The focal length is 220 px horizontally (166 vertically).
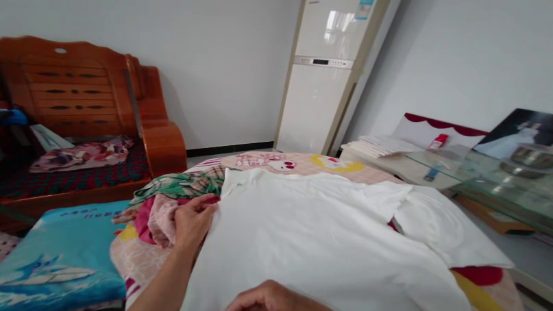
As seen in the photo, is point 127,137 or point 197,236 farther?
point 127,137

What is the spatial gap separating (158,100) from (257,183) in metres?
1.028

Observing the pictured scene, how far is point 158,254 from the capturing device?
1.349ft

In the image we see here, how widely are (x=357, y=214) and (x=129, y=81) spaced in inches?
52.41

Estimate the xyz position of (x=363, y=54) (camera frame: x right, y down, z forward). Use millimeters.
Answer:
(492, -757, 1233)

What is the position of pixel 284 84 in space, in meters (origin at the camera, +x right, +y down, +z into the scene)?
(0.058, -0.692, 1.588)

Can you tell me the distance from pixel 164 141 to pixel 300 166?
1.933 ft

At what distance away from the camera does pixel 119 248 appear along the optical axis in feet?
1.467

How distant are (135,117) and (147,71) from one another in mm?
343

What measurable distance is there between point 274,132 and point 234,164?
3.540 feet

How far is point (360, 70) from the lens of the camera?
4.244ft

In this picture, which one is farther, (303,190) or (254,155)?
(254,155)

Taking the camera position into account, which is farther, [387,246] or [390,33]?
[390,33]

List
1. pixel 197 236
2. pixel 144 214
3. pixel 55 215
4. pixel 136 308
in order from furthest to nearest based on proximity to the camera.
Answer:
1. pixel 55 215
2. pixel 144 214
3. pixel 197 236
4. pixel 136 308

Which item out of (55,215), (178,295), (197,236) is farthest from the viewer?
(55,215)

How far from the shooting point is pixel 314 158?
0.918m

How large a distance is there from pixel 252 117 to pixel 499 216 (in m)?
1.703

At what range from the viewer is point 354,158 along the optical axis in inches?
50.09

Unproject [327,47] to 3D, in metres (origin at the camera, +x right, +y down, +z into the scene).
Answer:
(0.383, -1.079, 1.624)

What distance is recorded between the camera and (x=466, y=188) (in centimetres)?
106.1

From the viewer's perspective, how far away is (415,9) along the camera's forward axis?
1.190 metres

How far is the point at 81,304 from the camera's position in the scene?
0.455 metres

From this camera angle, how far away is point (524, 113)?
1018 millimetres
